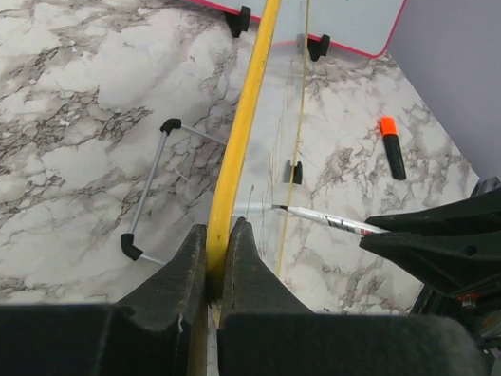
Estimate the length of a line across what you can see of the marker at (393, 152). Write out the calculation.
Real size ≈ 10.9 cm
Opposite edges: (385, 116), (400, 180)
Size in the image = √((400 − 385)² + (180 − 116)²) = 66 px
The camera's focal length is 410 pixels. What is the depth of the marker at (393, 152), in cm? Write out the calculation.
Distance = focal length × real size / size in the image = 410 × 10.9 / 66 = 67.7 cm
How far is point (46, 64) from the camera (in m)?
0.382
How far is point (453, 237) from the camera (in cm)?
28.8
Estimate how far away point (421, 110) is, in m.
0.771
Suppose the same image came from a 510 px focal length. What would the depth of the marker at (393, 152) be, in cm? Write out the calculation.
Distance = focal length × real size / size in the image = 510 × 10.9 / 66 = 84.2 cm
